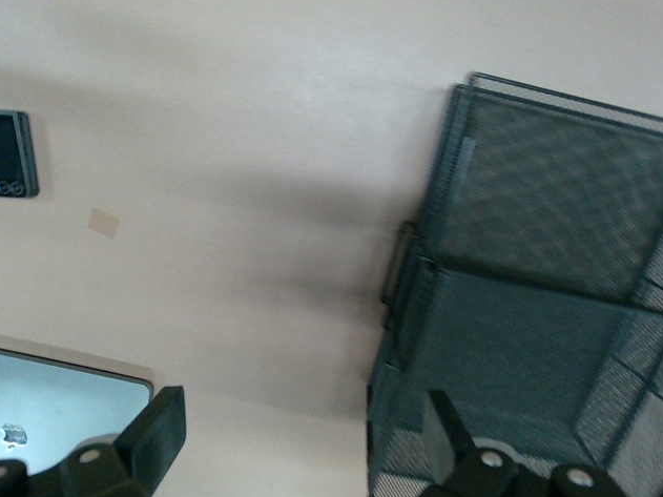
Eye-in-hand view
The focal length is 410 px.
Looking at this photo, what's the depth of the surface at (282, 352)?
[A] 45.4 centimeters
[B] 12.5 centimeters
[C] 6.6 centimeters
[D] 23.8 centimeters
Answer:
[A] 45.4 centimeters
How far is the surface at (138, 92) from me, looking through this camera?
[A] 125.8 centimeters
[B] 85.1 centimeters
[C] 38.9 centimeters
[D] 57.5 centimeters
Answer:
[C] 38.9 centimeters
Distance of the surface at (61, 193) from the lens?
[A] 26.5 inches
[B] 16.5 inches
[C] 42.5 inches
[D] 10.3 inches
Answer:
[B] 16.5 inches
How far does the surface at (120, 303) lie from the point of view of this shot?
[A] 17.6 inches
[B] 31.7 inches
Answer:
[A] 17.6 inches
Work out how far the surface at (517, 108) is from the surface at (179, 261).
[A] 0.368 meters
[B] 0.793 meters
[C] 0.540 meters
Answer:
[A] 0.368 meters
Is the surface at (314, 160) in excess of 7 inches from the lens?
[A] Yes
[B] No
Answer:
[A] Yes
